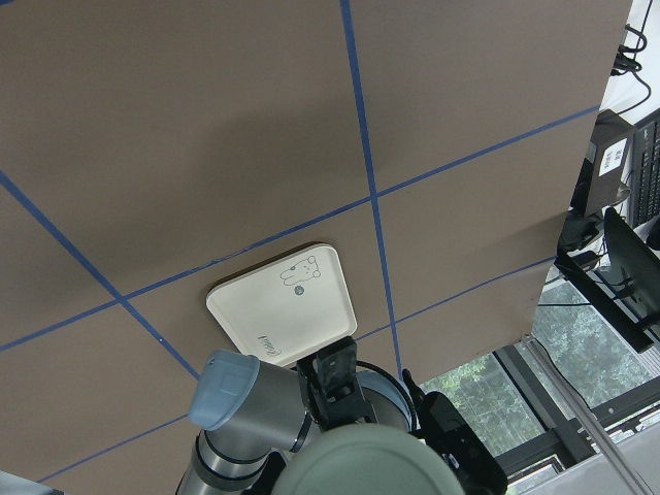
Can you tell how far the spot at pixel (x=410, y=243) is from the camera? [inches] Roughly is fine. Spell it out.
thirty-three inches
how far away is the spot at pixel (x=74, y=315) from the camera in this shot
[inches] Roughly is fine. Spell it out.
twenty-seven inches
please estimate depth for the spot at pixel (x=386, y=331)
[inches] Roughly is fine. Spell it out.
forty-one inches
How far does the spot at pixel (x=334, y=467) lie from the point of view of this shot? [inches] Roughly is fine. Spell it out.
eleven inches
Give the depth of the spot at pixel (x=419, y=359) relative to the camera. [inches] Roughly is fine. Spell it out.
forty-eight inches
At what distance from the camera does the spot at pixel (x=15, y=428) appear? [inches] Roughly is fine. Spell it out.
thirty-two inches
